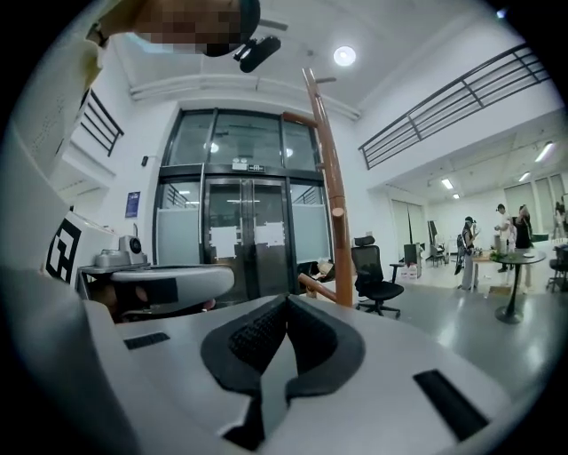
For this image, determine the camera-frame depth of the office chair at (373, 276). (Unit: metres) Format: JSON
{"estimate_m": 1.80}
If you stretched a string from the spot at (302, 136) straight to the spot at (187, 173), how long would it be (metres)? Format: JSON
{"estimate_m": 3.11}
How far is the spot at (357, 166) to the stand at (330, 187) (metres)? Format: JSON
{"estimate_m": 4.08}
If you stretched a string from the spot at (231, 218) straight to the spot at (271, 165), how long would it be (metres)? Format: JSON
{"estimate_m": 1.52}
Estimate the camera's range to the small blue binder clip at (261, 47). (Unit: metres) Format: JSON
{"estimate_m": null}
